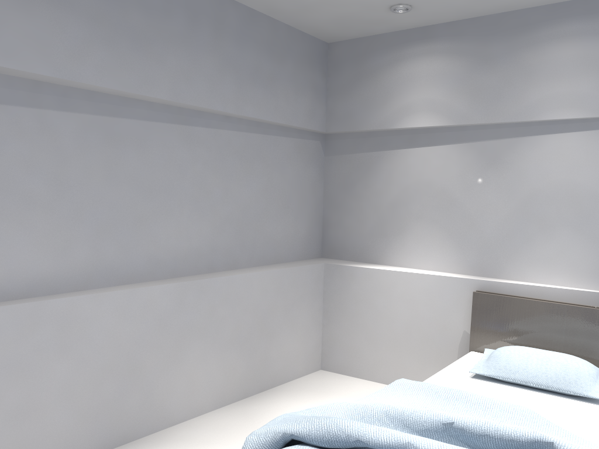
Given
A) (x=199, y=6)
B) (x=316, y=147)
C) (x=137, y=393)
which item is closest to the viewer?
(x=137, y=393)

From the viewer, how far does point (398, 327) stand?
3.97m

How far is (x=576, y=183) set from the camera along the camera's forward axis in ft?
11.1

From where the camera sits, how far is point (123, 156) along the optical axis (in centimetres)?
301

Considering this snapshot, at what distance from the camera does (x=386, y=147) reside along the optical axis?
13.8ft

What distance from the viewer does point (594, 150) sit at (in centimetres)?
331

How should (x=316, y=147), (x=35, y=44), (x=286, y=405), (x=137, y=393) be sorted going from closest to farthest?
(x=35, y=44) < (x=137, y=393) < (x=286, y=405) < (x=316, y=147)

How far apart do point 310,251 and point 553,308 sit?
1971 mm

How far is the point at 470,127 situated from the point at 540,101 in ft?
1.67

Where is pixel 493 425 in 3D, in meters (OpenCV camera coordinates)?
(0.75, 0.78, 2.02)

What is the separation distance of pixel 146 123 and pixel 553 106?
8.53 feet

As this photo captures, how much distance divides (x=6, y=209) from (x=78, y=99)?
69 centimetres

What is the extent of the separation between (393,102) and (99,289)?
256 centimetres

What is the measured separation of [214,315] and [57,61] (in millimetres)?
1778

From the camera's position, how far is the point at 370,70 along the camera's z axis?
13.7ft

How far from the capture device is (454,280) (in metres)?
3.74

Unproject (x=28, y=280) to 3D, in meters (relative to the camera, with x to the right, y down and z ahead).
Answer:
(-1.37, 0.29, 2.63)

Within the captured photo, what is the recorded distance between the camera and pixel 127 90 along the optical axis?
112 inches

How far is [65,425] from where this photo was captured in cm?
271

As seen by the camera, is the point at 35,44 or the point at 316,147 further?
the point at 316,147

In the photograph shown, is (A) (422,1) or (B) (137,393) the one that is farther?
(A) (422,1)

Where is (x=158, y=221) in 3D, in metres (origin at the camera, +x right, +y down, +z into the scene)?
(-0.88, -0.02, 3.24)
